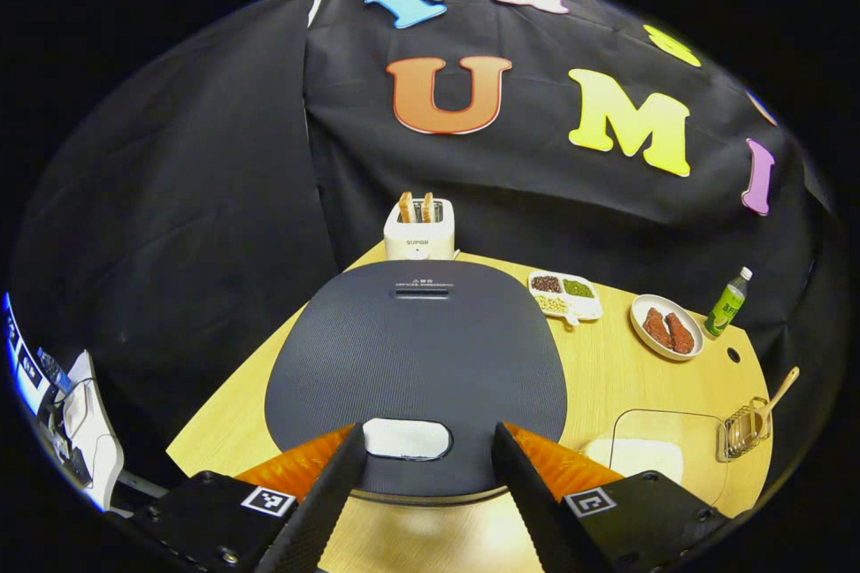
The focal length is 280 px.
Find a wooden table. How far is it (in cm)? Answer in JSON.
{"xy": [625, 374], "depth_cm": 34.9}
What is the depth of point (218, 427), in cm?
28.2
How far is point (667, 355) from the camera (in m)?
0.36
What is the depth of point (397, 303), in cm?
23.2
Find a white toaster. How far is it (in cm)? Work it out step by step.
Location: (419, 227)
Edge pixels: (384, 227), (454, 225)
Span in pixels = √((454 − 384)² + (227 − 225)²) = 70 px
Real span ≈ 11.0 cm
Distance = focal length × real span / span in pixels = 280 × 11.0 / 70 = 44.0 cm
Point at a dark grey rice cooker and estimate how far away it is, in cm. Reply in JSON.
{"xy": [416, 355], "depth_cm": 19.2}
